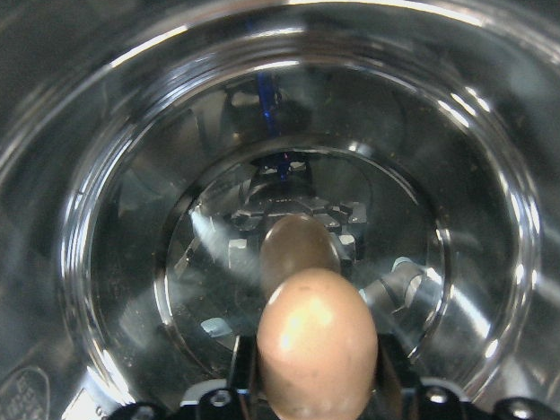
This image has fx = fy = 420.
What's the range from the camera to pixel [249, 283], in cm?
19.3
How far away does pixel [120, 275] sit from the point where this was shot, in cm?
18.0
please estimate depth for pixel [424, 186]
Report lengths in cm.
18.7
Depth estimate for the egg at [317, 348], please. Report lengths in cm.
12.6
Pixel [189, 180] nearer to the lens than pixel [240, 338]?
No.
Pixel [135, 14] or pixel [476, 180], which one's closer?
pixel [135, 14]
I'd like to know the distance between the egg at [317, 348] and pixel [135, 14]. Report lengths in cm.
10.8
